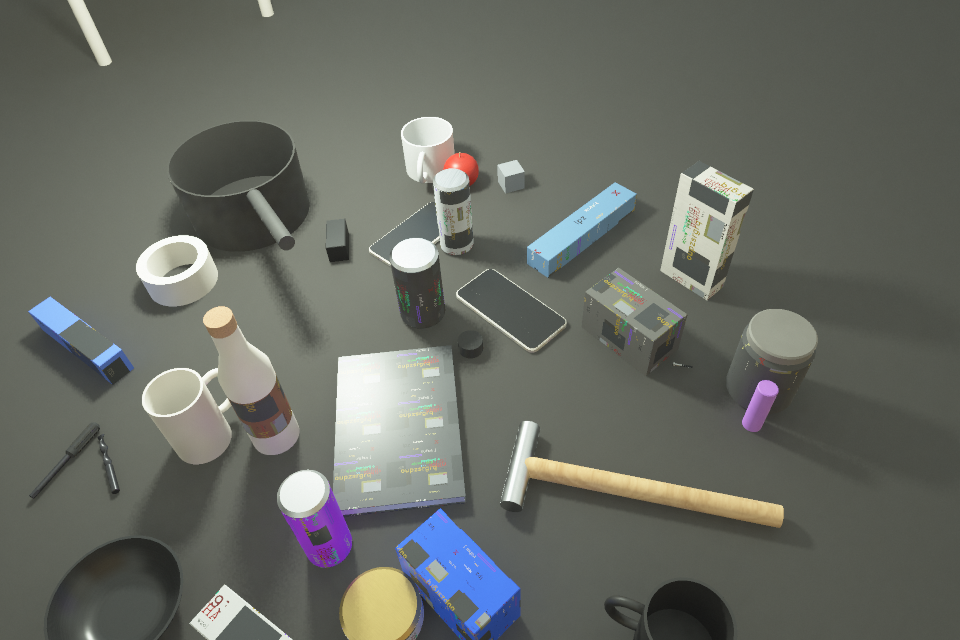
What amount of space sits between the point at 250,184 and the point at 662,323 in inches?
30.12

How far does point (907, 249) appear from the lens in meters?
1.075

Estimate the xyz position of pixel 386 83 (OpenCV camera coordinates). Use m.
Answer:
(-0.193, -0.487, 1.452)

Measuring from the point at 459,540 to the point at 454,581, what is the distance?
42 millimetres

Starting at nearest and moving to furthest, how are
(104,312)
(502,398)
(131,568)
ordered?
(131,568)
(502,398)
(104,312)

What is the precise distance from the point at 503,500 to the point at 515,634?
0.142m

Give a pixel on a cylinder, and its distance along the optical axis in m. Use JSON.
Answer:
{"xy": [760, 405], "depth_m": 0.837}

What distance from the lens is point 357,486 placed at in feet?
2.739

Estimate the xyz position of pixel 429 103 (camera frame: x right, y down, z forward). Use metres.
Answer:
(-0.100, -0.429, 1.396)

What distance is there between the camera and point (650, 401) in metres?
0.915

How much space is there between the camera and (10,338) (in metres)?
1.037

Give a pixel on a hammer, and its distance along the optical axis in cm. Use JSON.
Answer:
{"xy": [622, 485], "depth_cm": 81.4}

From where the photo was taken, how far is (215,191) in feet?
4.055

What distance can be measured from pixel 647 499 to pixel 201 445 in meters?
0.537

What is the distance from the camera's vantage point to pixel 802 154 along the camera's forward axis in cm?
123.8

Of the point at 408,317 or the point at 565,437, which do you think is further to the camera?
the point at 408,317

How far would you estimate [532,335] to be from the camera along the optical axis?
0.986 meters

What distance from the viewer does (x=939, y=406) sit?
0.891 meters

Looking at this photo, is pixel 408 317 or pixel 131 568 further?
pixel 408 317
